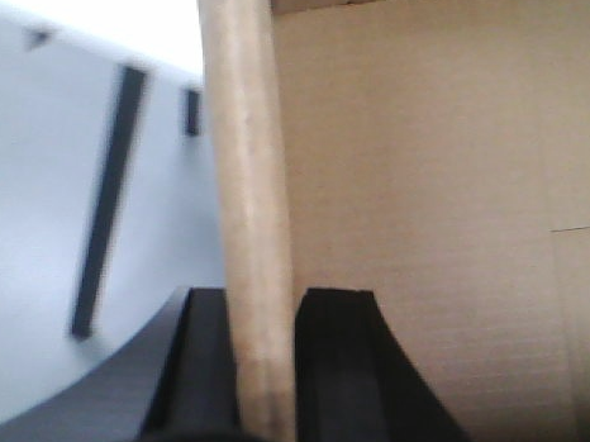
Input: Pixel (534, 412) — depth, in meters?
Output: 0.290 m.
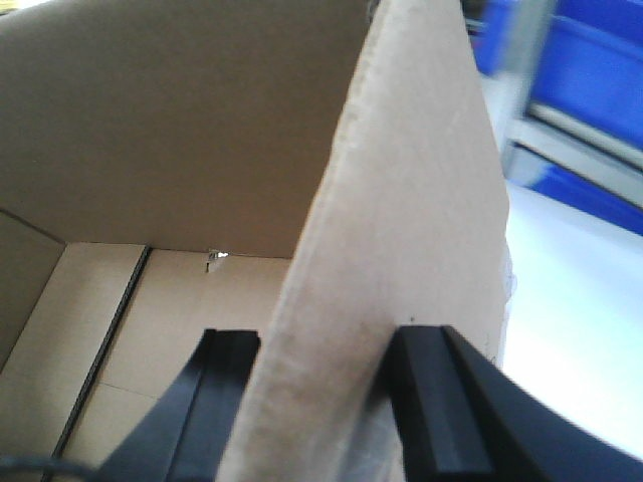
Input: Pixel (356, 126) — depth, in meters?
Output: 0.093 m.
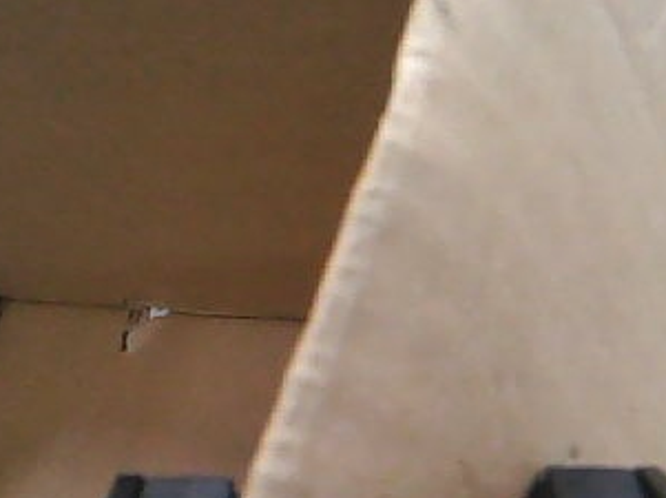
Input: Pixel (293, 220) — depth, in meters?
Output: 0.350 m.
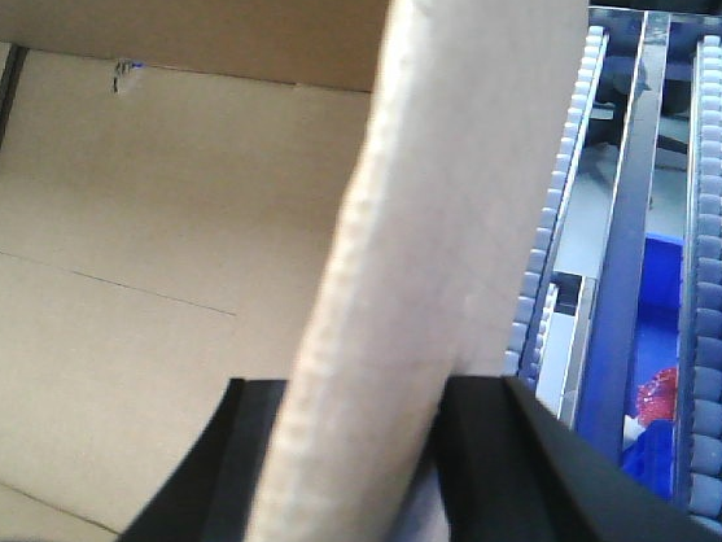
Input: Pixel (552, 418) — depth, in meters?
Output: 0.096 m.
